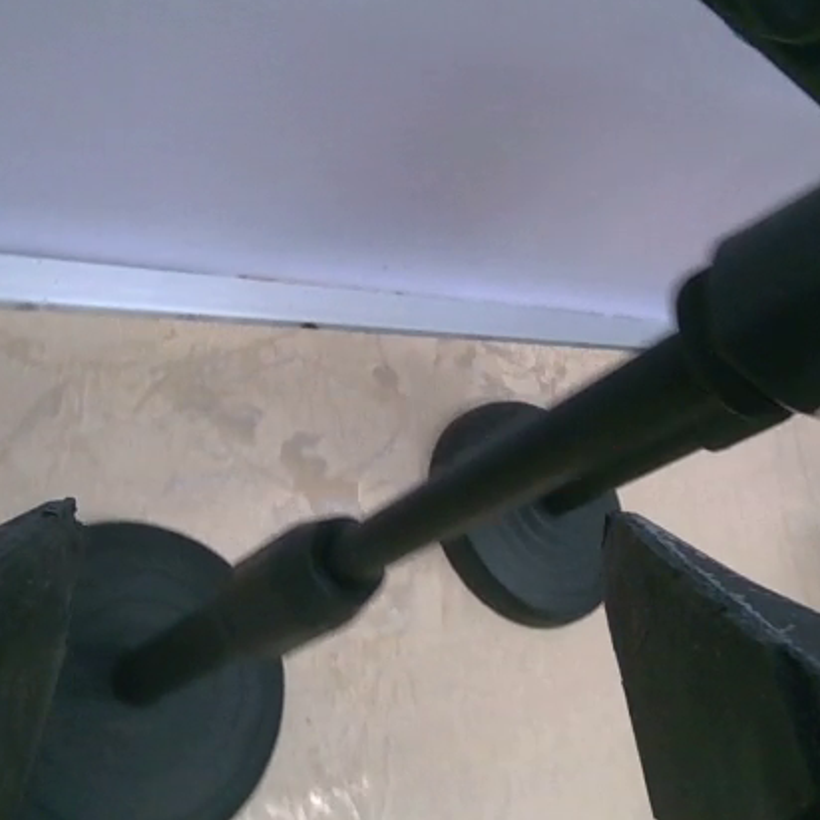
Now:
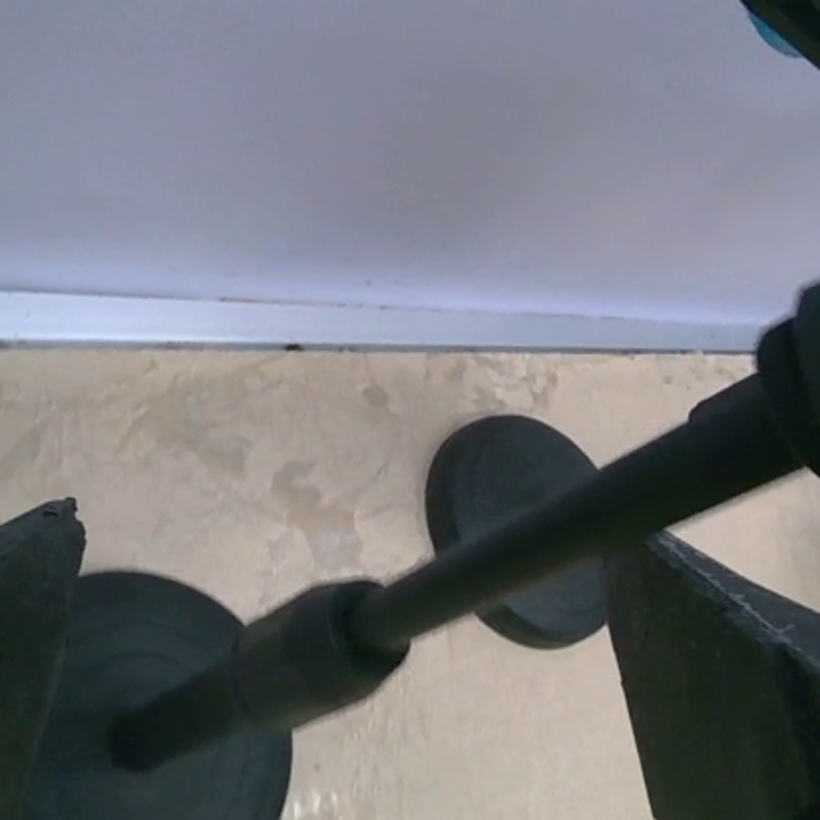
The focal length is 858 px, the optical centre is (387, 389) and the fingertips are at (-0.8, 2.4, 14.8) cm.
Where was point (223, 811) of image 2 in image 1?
[216, 743]
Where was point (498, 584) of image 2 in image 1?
[461, 511]
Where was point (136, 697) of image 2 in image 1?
[134, 638]
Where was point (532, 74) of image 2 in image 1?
[544, 70]
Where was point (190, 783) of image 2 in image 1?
[185, 718]
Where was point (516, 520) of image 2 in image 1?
[476, 456]
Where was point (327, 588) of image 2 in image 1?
[309, 525]
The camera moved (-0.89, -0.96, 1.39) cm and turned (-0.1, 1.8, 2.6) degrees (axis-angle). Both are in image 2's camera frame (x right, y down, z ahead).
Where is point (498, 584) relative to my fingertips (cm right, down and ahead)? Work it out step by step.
Same point in image 1: (461, 511)
Lens distortion: small
Corrected for the turn = (461, 511) rotated by (0.1, -1.8, -2.6) degrees = (439, 506)
Shift in y = 506 - 584 = -78 px
Pixels from centre = 506 - 389 = 117 px
Depth = (focal length * move down - pixels from centre * move ahead) / shift = (858 * (-0.96) - 117 * 1.39) / (-78) = (-823.68 - 162.63) / (-78) = -986.31 / (-78) = 12.6 cm
Right of the camera = (x - centre x) * depth / focal length = (498 - 387) * 12.6 / 858 = 1.6 cm
Down from the camera = (y - centre y) * depth / focal length = (584 - 389) * 12.6 / 858 = 2.9 cm
Offset = (right, down, depth) - fingertips = (1.6, 2.9, 12.6) - (-0.8, 2.4, 14.8) = (2.4, 0.5, -2.2) cm
Between the fingers? maybe
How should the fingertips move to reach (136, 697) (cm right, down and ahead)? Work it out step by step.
Same point in image 1: (134, 638)
Lens distortion: small
Corrected for the turn = (134, 638) rotated by (0.1, -1.8, -2.6) degrees = (116, 651)
Shift in y = 651 - 697 = -46 px
Pixels from centre = 651 - 389 = 262 px
Depth = (focal length * move down - pixels from centre * move ahead) / shift = (858 * (-0.96) - 262 * 1.39) / (-46) = (-823.68 - 364.18) / (-46) = -1187.86 / (-46) = 25.8 cm
Right of the camera = (x - centre x) * depth / focal length = (136 - 387) * 25.8 / 858 = -7.5 cm
Down from the camera = (y - centre y) * depth / focal length = (697 - 389) * 25.8 / 858 = 9.3 cm
Offset = (right, down, depth) - fingertips = (-7.5, 9.3, 25.8) - (-0.8, 2.4, 14.8) = (-6.7, 6.9, 11.0) cm
Between the fingers? no
